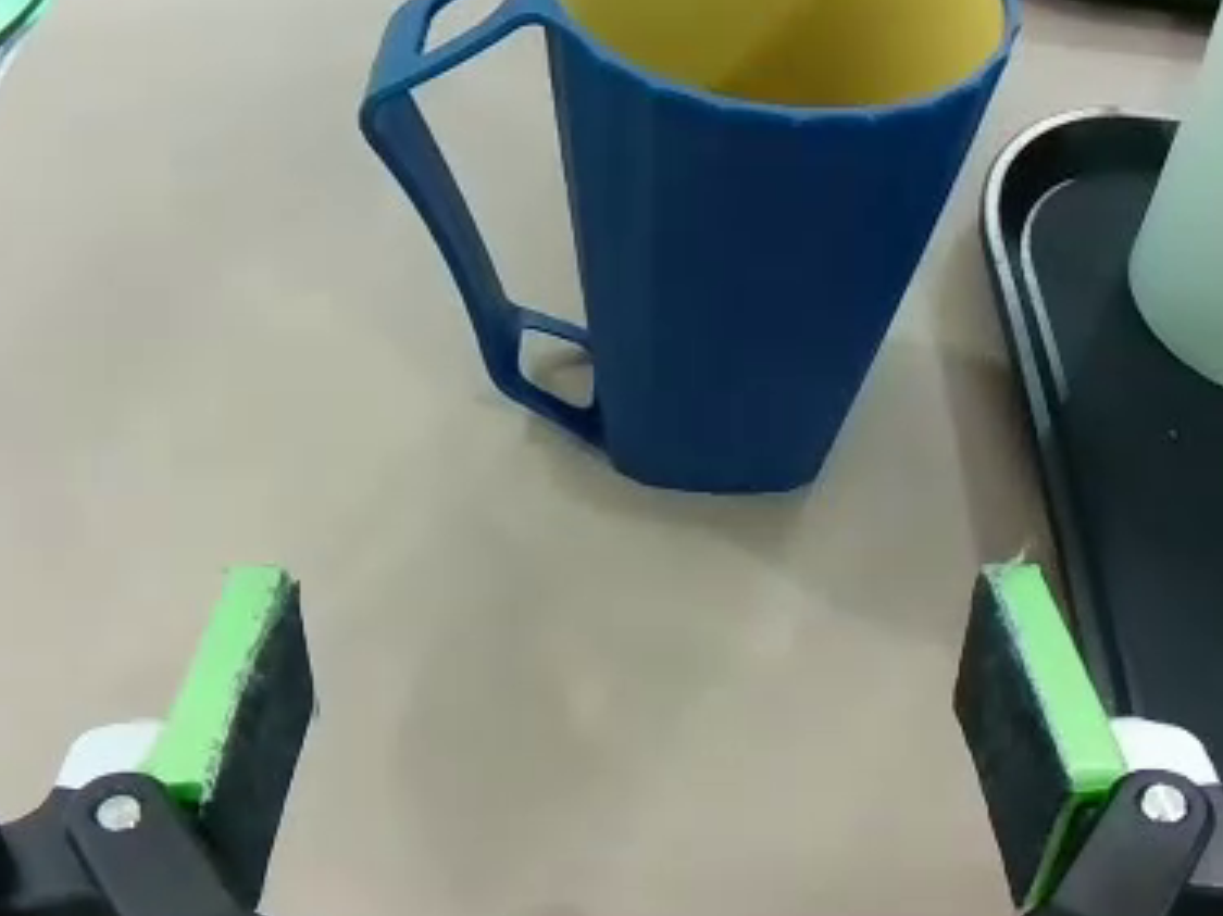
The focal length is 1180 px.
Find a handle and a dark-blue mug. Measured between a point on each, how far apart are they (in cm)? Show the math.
Handle: pixel (389, 115), depth ≈ 19.6 cm
Dark-blue mug: pixel (781, 40), depth ≈ 23.3 cm
Gap in the image plane ≈ 7.4 cm
Depth gap = 23.3 - 19.6 = 3.7 cm
Total distance = √(gap in the image plane² + depth gap²) = √(7.4² + 3.7²) = 8.3 cm
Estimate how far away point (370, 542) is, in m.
0.244
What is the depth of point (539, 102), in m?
0.340
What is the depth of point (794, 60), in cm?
23.5
